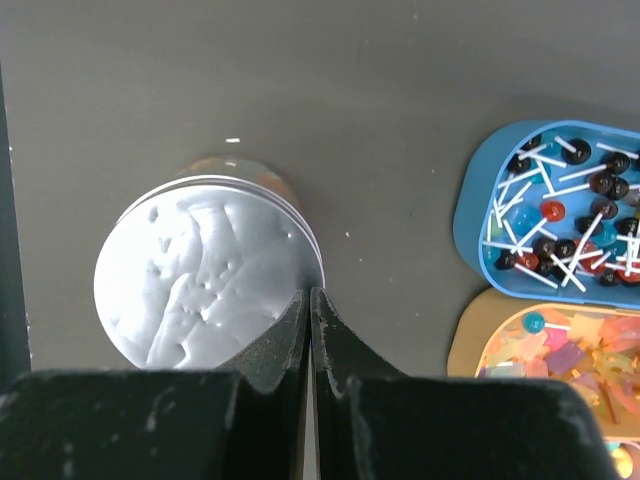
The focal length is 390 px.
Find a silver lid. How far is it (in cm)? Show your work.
Pixel: (203, 265)
Edges: (111, 340), (277, 206)
Apparent span = sqrt((277 - 111)^2 + (340 - 206)^2) = 213 px
Real span: about 7.9 cm
Distance = focal length * real span / apparent span = 390 * 7.9 / 213 = 14.5 cm
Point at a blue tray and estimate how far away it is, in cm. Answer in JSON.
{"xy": [487, 167], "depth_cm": 21.9}
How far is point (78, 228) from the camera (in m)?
0.227
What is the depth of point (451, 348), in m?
0.282
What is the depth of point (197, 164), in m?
0.220
